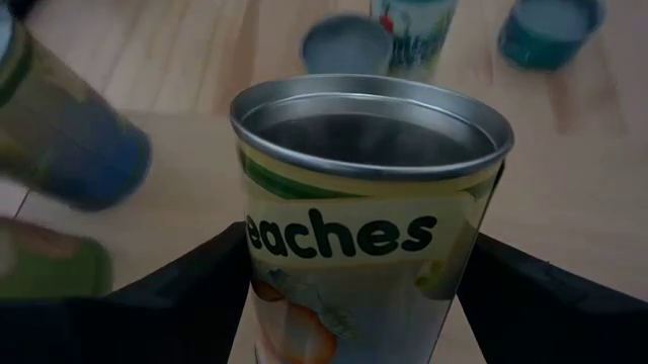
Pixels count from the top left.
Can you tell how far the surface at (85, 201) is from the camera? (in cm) approx. 20.1 centimetres
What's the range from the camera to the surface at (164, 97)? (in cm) approx. 29.0 centimetres
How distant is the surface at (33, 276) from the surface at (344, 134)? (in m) approx. 0.158 metres
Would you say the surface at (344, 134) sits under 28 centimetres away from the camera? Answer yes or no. yes
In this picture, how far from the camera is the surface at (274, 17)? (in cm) approx. 32.0 centimetres
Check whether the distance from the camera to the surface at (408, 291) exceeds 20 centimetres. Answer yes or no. no
